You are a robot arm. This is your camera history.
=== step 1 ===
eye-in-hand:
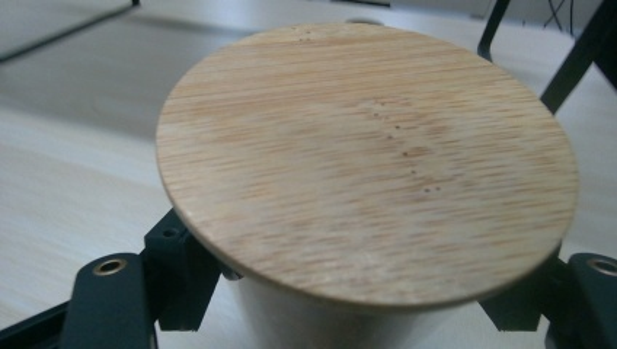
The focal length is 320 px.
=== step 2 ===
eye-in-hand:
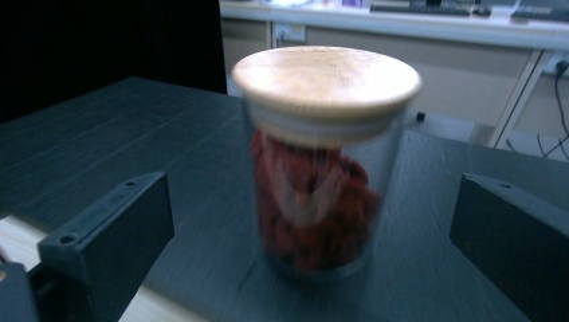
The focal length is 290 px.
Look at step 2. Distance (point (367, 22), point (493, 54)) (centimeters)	57
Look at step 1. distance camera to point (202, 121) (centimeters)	7
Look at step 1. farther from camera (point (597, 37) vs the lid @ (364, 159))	point (597, 37)
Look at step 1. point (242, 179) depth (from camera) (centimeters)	6
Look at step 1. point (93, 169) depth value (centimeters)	25
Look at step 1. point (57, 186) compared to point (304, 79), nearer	point (304, 79)
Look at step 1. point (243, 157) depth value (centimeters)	7
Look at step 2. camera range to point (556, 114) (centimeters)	126
